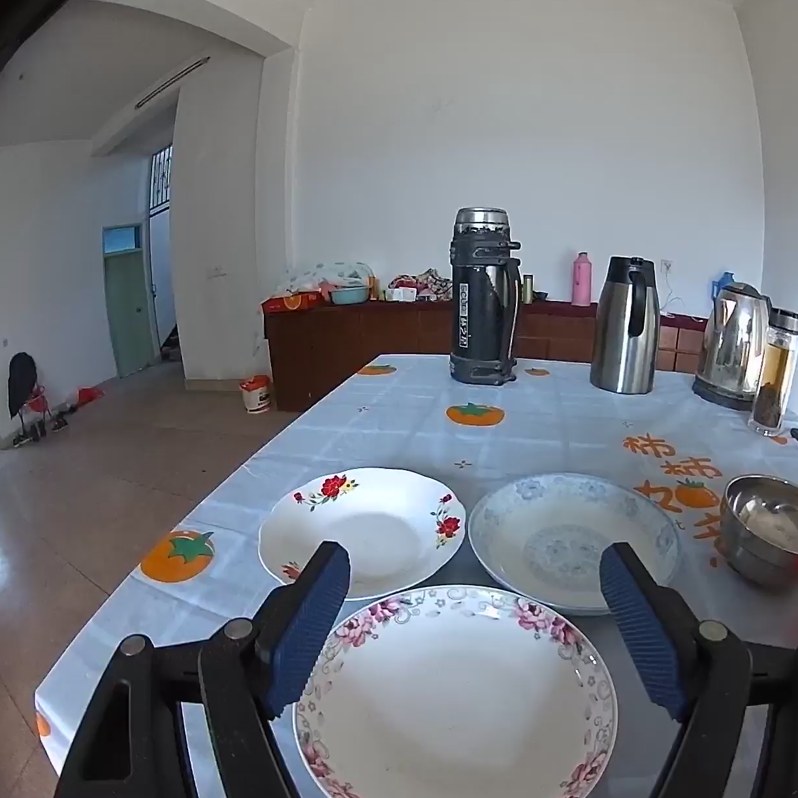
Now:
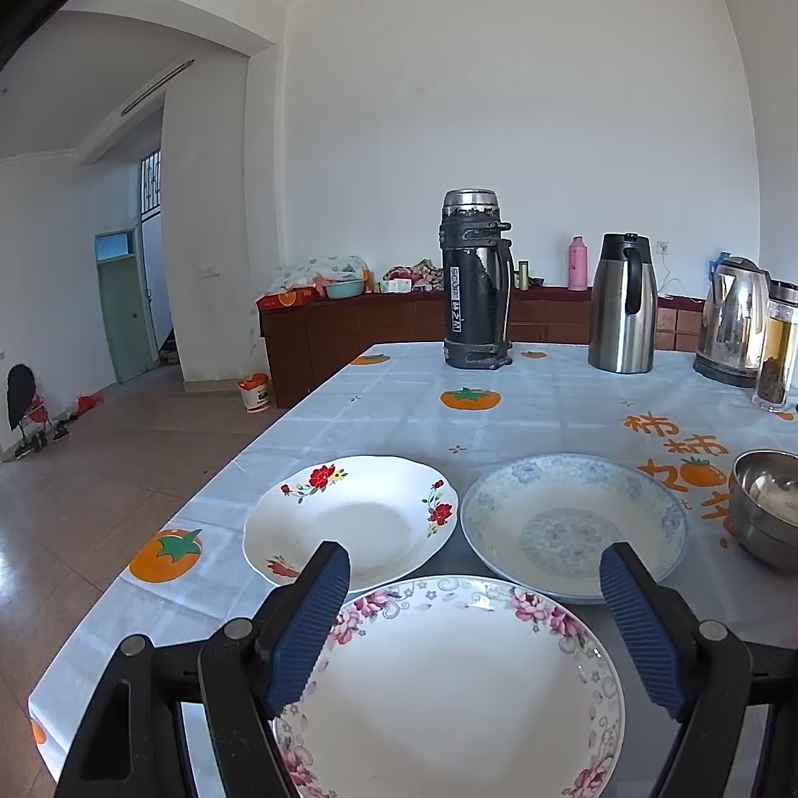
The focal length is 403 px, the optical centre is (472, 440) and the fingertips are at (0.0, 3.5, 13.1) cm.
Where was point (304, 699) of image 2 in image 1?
[314, 697]
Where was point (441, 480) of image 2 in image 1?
[449, 495]
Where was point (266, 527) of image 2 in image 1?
[279, 534]
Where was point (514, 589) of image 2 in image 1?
[518, 599]
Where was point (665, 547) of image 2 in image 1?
[659, 564]
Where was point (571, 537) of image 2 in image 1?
[570, 553]
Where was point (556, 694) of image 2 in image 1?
[556, 696]
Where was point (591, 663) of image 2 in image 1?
[588, 669]
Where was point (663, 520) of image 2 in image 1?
[657, 539]
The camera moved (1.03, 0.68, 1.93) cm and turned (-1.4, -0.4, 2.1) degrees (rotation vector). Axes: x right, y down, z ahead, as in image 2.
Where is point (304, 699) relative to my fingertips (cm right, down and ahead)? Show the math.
Same point in image 1: (314, 697)
Lens distortion: too large to triangulate
Depth by eye ≈ 17.0 cm
Right of the camera ≈ -9.1 cm
Down from the camera ≈ 14.0 cm
From the fingertips = (right, down, depth) - fingertips = (-9.1, 14.0, 17.0) - (0.0, 3.5, 13.1) = (-9.1, 10.5, 3.9) cm
Between the fingers? no
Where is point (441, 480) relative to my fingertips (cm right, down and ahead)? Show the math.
Same point in image 1: (449, 495)
Lens distortion: small
With the camera's turn undone = (449, 495) rotated by (1.4, 0.4, -2.1) degrees = (454, 486)
Shift in x = 454 - 441 = 13 px
Pixels from centre = 454 - 472 = -18 px
Depth = (focal length × move right - pixels from centre × move ahead) / shift = (403 × 1.03 - (-18) × 1.93) / 13 = (415.09 - (-34.74)) / 13 = 449.83 / 13 = 34.6 cm
Right of the camera = (x - centre x) × depth / focal length = (441 - 472) × 34.6 / 403 = -2.7 cm
Down from the camera = (y - centre y) × depth / focal length = (480 - 440) × 34.6 / 403 = 3.4 cm
From the fingertips = (right, down, depth) - fingertips = (-2.7, 3.4, 34.6) - (0.0, 3.5, 13.1) = (-2.7, -0.1, 21.5) cm
Between the fingers? no
